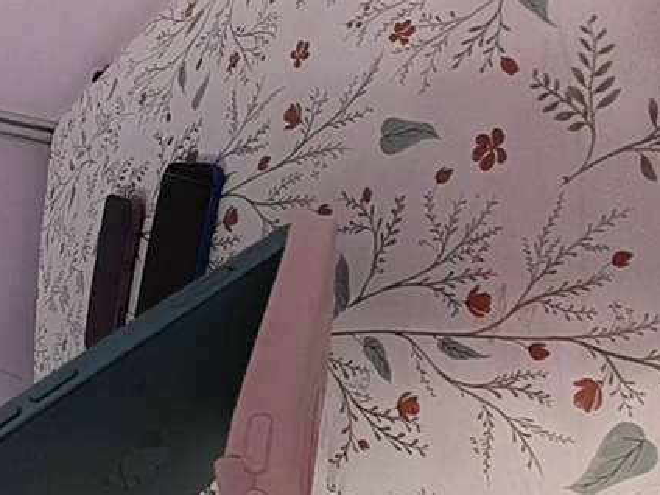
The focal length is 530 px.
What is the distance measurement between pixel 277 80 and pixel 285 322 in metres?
0.23

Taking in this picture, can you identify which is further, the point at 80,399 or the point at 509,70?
the point at 509,70

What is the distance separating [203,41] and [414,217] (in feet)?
0.82

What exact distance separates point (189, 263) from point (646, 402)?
0.892ft

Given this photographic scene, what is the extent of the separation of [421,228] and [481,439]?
0.09 meters

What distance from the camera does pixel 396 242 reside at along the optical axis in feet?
0.76

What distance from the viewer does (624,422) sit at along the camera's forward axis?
152mm

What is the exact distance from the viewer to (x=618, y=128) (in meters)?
0.17

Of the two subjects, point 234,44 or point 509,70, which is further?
point 234,44

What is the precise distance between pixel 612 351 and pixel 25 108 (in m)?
0.75

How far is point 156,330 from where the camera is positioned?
0.344ft

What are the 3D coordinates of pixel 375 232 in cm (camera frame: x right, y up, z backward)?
(2.1, 0.7, -24.0)

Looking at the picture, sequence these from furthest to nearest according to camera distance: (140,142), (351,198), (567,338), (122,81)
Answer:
(122,81), (140,142), (351,198), (567,338)

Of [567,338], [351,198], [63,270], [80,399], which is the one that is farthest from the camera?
[63,270]

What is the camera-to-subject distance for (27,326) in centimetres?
65.4

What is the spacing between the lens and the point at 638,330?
154 millimetres

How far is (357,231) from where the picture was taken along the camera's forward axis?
248mm

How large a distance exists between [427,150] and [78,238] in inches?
16.63

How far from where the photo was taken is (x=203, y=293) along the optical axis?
0.12 m

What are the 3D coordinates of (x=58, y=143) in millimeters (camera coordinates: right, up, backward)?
(-355, 144, -630)

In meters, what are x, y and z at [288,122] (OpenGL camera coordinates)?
(-0.022, 0.071, -0.294)

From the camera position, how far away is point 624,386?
15.4cm

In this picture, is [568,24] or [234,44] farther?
[234,44]
